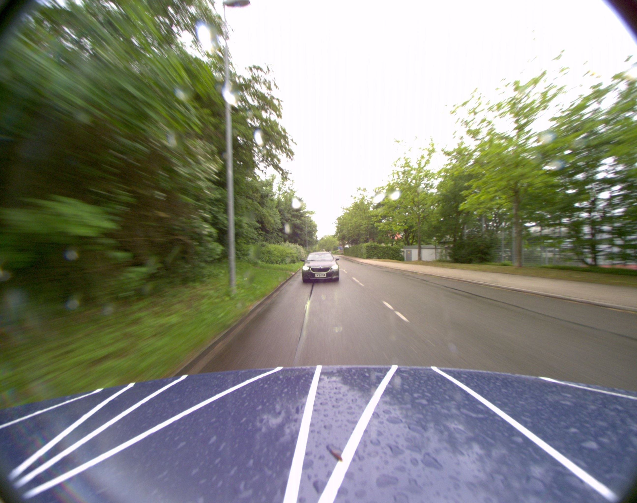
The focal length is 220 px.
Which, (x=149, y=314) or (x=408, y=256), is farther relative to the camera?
(x=408, y=256)

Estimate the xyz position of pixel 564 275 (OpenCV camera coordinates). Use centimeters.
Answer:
(1146, 100, 1047)

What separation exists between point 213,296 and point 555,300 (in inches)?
422

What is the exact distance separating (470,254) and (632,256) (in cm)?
830

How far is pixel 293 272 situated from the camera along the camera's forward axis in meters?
15.8

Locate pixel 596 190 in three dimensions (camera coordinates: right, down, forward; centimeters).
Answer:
(1197, -272, 966)

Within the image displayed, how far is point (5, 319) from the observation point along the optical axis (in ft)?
10.9

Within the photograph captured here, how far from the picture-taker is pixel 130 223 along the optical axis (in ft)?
13.9

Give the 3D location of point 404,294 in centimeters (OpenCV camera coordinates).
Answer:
(301, 145, 795)

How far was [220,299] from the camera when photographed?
255 inches

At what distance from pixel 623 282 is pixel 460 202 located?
34.5ft

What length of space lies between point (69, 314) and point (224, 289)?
12.8ft

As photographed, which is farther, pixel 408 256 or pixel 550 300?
pixel 408 256

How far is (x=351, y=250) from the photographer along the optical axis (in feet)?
175

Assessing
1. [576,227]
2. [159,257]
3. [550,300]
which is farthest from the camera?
[576,227]

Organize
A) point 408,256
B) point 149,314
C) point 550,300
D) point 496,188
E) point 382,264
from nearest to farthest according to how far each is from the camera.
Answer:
point 149,314 → point 550,300 → point 496,188 → point 382,264 → point 408,256

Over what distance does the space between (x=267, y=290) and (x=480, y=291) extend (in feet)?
26.5

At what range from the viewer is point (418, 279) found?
12.2 m

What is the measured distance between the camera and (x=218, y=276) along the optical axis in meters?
10.2

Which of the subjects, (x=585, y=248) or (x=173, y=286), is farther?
(x=585, y=248)

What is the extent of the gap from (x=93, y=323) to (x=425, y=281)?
11950 mm

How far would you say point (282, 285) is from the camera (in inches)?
422

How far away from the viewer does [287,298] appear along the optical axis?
806 centimetres
